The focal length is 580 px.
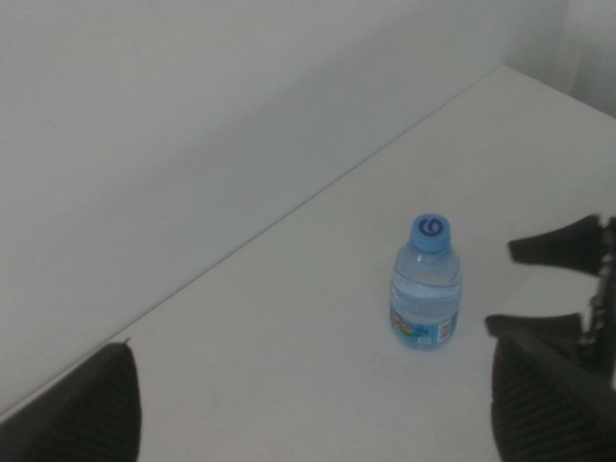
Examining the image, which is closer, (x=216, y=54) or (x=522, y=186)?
(x=216, y=54)

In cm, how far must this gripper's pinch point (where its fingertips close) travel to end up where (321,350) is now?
50.1

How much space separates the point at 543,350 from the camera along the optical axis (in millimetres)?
108

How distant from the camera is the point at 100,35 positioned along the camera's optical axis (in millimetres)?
442

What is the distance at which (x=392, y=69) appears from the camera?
706mm

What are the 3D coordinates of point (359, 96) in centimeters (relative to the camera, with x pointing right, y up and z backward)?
(6.2, 16.0, -69.6)

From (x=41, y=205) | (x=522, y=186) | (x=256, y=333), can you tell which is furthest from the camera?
(x=522, y=186)

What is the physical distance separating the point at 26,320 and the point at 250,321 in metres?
0.224

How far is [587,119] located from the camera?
0.766 m

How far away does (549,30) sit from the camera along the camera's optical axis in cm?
91.1

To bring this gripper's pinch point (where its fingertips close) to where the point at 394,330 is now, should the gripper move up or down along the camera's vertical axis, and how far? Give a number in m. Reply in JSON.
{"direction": "down", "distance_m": 0.069}

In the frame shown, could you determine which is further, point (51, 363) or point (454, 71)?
point (454, 71)

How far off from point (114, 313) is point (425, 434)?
342mm

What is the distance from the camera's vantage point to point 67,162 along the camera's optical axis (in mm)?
484

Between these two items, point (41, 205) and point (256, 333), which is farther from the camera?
point (256, 333)

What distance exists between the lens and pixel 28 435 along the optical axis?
0.081 meters

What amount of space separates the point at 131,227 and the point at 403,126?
401 millimetres

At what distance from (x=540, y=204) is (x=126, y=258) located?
0.472 meters

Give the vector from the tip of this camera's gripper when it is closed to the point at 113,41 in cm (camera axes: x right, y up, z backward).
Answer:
(-15.3, 17.8, -33.1)

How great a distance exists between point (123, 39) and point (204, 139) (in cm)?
13.6

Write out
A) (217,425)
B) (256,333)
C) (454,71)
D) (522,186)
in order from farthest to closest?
(454,71), (522,186), (256,333), (217,425)

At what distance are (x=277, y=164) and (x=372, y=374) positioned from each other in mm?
254

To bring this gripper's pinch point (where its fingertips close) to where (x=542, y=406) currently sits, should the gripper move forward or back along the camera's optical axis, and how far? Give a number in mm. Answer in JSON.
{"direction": "back", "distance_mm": 21}

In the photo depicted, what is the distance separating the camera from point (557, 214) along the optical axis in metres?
0.677

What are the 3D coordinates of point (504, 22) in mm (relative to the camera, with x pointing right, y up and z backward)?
(272, 289, -814)

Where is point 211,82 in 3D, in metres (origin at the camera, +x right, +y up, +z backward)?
(-0.090, 0.137, -0.538)

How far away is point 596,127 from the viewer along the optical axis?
0.755 m
